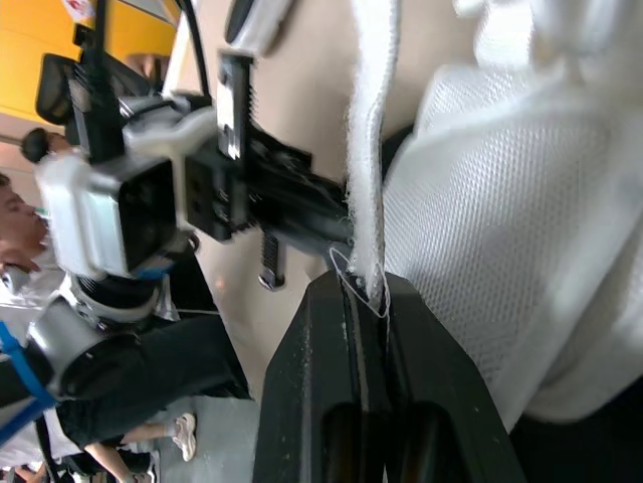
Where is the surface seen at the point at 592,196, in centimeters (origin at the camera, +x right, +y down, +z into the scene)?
(5.8, -1.1, 8.3)

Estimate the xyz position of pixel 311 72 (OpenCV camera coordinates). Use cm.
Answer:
(-0.6, -11.7, 26.4)

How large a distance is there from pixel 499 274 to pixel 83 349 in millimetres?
286

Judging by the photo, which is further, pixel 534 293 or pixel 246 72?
pixel 246 72

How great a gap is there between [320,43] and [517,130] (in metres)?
0.196

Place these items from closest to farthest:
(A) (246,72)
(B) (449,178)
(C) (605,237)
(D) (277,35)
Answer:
1. (C) (605,237)
2. (B) (449,178)
3. (A) (246,72)
4. (D) (277,35)

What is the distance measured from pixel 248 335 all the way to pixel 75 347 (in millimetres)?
121

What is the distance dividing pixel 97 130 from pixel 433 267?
0.123 metres

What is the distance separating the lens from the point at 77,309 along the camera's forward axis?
273mm

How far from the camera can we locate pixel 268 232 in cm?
18.7

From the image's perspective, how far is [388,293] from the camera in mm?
71

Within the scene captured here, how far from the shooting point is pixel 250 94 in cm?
16.3

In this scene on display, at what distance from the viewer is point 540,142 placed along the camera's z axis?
0.095 meters

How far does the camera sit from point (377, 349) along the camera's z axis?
65 mm

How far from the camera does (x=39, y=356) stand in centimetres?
27.6

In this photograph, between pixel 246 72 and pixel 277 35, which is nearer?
pixel 246 72

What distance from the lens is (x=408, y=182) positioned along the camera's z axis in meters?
0.138

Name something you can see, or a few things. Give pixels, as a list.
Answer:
- person (15, 217)
- thin white strap (368, 151)
